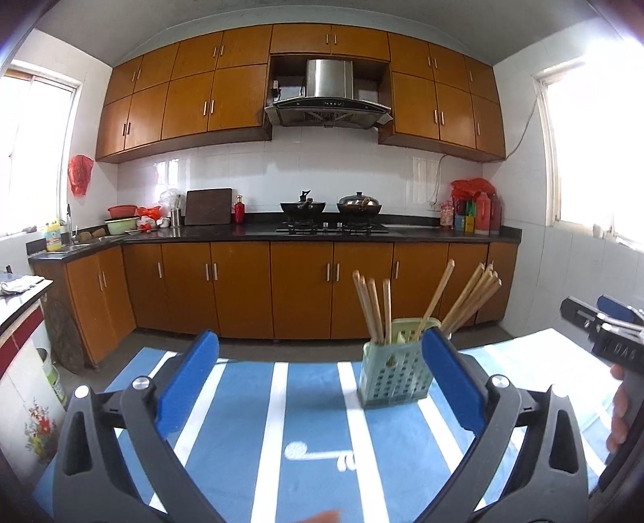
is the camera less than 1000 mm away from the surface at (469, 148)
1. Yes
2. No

2

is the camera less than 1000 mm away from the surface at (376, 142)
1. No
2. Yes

1

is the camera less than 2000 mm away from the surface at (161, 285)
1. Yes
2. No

1

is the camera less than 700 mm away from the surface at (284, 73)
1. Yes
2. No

2

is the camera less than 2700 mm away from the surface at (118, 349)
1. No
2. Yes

2

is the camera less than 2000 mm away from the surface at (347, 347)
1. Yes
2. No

1

